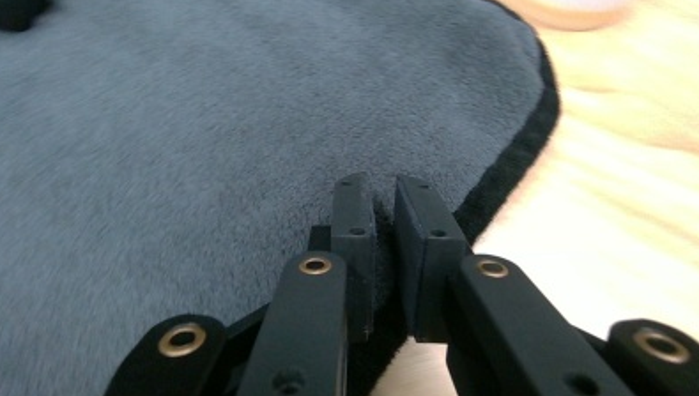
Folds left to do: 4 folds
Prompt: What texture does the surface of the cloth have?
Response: Soft and fuzzy.

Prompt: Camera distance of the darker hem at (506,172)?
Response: 107mm

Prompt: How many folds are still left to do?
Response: There are 4 folds left to do.

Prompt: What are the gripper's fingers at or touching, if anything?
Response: The edge of the cloth.

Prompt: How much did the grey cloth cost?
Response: Can't tell from the photo.

